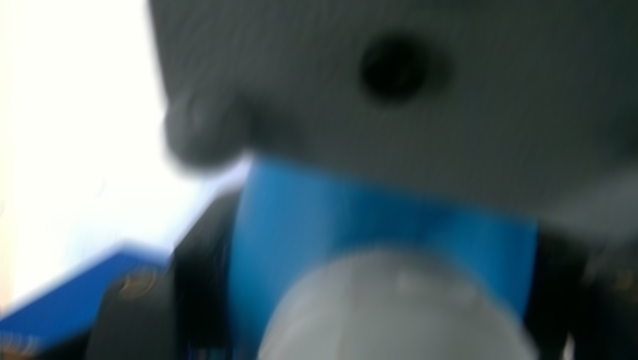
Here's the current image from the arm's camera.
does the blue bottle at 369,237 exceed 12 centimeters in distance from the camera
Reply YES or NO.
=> NO.
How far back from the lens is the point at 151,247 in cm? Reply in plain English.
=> Roughly 39.6 centimeters from the viewpoint.
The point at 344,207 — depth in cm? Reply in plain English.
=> I'd estimate 6.9 centimeters.
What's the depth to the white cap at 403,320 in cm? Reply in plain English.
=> 5.1 centimeters from the camera.
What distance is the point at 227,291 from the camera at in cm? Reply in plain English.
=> Depth: 8.0 centimeters.
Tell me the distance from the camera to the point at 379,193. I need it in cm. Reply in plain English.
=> That's 6.9 centimeters.
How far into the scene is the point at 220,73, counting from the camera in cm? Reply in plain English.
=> I'd estimate 5.3 centimeters.
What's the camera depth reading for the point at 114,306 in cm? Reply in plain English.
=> It's 6.4 centimeters away.
